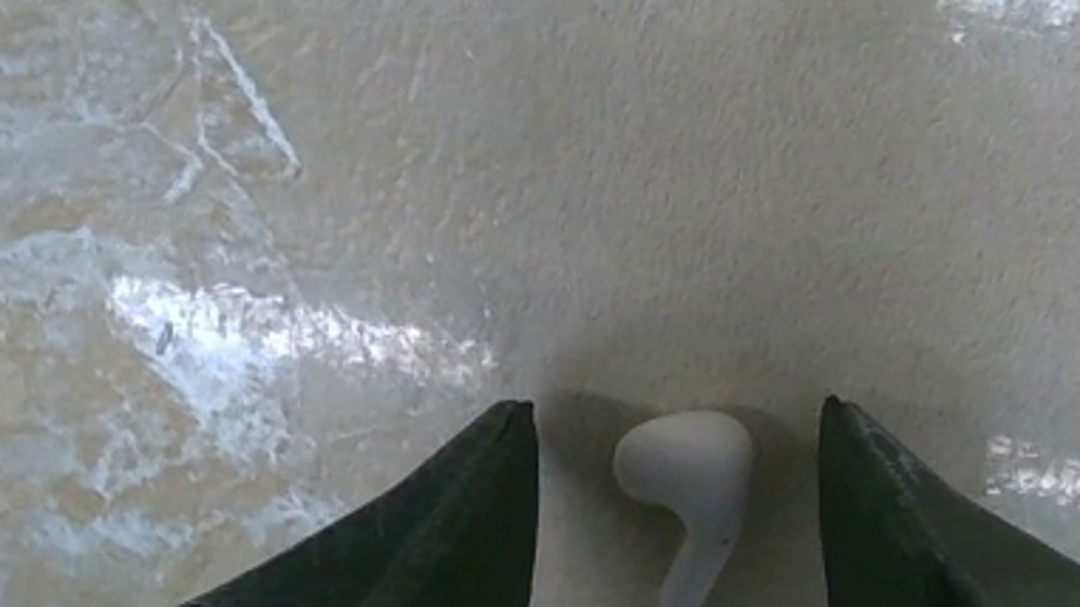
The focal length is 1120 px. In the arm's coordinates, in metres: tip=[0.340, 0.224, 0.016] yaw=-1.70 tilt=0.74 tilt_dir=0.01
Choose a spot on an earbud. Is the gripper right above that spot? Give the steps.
Earbud: pixel (684, 460)
Going straight down, the gripper lands at: (676, 423)
Offset right in the image ≈ 0.001 m
Offset up in the image ≈ -0.005 m
Image right, in the arm's axes = (cos(yaw), sin(yaw)) = (cos(-1.70), sin(-1.70)) = (-0.129, -0.992)
Image up, in the arm's axes = (-sin(yaw), cos(yaw)) = (0.992, -0.129)
Move = offset right × image right + offset up × image up = 0.001 × (-0.129, -0.992) + (-0.005) × (0.992, -0.129) = (-0.005, 0.000) m
Goal = tip + move = (0.340, 0.224) + (-0.005, 0.000) = (0.335, 0.224) m
Distance to move = √((-0.005)² + 0.000²) = 0.005 m
Lined up (within 0.02 m)? 0.005 < 0.02, so yes
